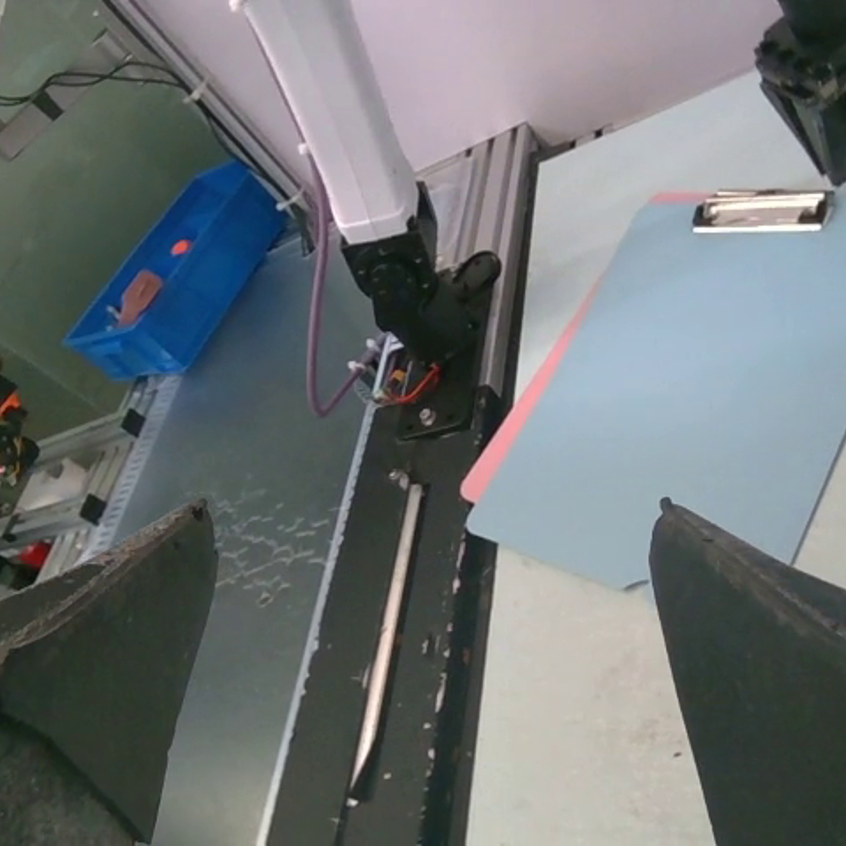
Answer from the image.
Q1. gripper has to go right for the pink clipboard at pixel 478,480? Format: JSON
A1. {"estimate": true}

Q2. How far in front of the tool tip does the pink clipboard at pixel 478,480 sit along the gripper's axis, ignoring sideways offset? (in m) Format: JSON
A2. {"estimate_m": 0.244}

Q3. how far sideways is the blue clipboard at pixel 695,409 from the tool tip
(in m) Format: JSON Positive means right.
A3. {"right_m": 0.169}

Q4. if the hand moves 0.2 m straight ahead, does it still fall short of the blue clipboard at pixel 695,409
Format: JSON
A4. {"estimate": true}

